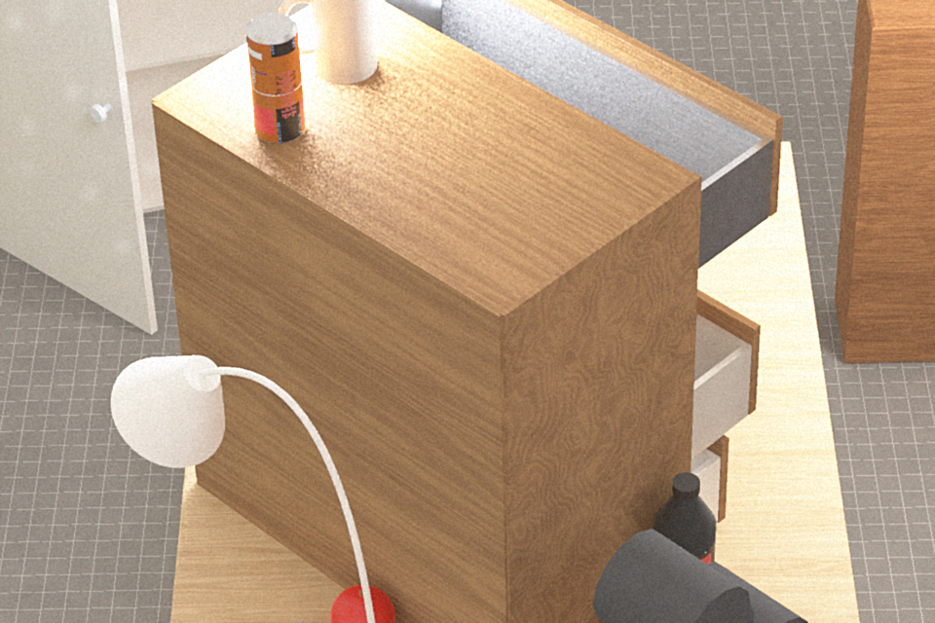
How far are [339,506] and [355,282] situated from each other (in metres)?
0.36

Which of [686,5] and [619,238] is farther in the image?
[686,5]

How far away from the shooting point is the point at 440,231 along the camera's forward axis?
9.523 feet

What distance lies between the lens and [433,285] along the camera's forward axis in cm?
286.0

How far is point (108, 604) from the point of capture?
13.698 feet

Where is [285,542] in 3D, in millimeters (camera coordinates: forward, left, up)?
(3357, 209, -266)

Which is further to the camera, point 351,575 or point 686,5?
point 686,5

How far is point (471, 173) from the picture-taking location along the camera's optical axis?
2.97 metres

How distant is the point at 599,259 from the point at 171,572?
4.953 feet

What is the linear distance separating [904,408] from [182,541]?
1.47 meters

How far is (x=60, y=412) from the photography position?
448.2 cm

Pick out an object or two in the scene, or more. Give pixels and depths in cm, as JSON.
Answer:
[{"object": "can", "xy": [276, 78], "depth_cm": 295.4}]

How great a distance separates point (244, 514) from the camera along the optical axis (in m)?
3.40

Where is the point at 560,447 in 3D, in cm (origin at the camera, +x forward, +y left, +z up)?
(299.7, -9.6, -14.0)

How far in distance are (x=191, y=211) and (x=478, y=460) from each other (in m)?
0.43

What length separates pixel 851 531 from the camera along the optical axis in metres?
4.25

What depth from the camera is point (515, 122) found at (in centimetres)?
303.4

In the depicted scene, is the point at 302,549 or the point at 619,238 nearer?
the point at 619,238
